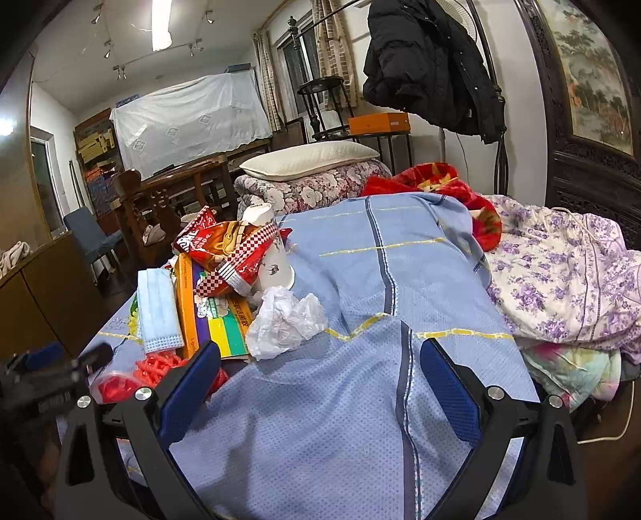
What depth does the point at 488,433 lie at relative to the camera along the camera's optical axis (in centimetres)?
4.7

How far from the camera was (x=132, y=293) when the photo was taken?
1.544 metres

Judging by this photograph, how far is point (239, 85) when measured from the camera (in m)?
2.437

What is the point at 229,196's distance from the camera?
5.345 feet

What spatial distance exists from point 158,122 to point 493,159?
10.830ft

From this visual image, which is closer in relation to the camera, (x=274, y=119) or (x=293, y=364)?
(x=293, y=364)

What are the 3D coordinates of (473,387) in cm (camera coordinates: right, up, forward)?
(5.4, -4.1, 6.9)

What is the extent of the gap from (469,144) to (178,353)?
146.9 cm

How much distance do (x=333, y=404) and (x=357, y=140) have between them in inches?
63.64

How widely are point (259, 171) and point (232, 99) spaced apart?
7.953 ft

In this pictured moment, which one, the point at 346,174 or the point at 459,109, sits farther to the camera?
the point at 346,174

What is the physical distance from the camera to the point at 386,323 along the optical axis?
16.8 cm

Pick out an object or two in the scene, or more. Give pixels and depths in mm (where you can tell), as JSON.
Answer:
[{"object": "black coat", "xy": [428, 64]}, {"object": "orange box", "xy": [212, 315], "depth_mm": 171}, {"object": "mask", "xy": [158, 308], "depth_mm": 157}, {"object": "paper cup", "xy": [277, 263], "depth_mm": 231}, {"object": "pillow", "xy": [308, 159], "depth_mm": 1089}, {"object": "snack bag", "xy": [228, 248]}]

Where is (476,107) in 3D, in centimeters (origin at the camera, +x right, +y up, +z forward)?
(57.1, 61.4, 62.1)

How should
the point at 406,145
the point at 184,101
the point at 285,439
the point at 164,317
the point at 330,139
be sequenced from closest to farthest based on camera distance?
the point at 285,439 < the point at 164,317 < the point at 406,145 < the point at 330,139 < the point at 184,101

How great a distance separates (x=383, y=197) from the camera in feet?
1.513

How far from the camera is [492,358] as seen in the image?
12.8cm

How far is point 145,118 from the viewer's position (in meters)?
1.938
